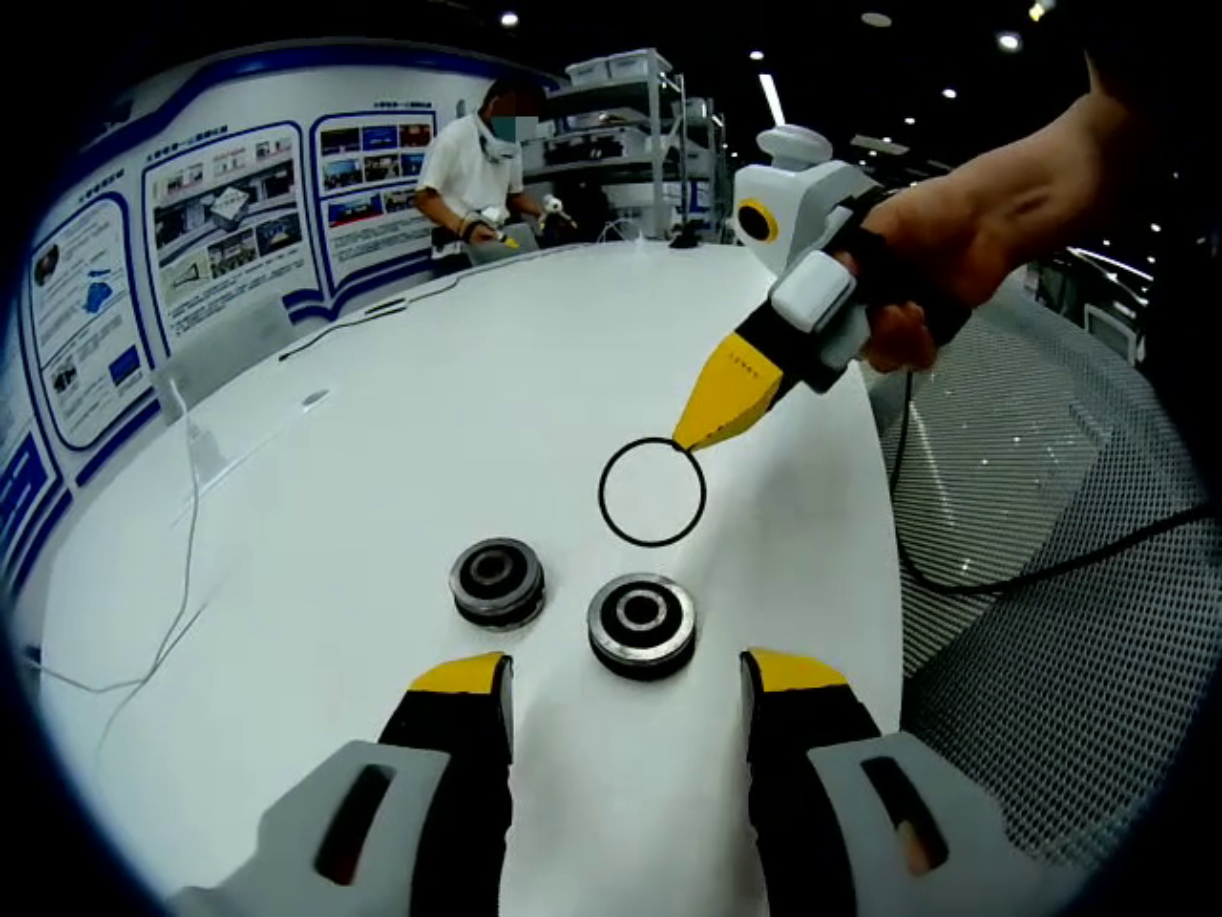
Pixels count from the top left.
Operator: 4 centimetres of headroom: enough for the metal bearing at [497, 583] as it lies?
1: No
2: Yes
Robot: 2
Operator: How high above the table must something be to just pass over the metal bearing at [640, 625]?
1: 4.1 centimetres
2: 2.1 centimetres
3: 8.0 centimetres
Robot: 2
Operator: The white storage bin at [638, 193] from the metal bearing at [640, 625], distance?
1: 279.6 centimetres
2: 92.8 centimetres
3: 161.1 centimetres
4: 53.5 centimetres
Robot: 1
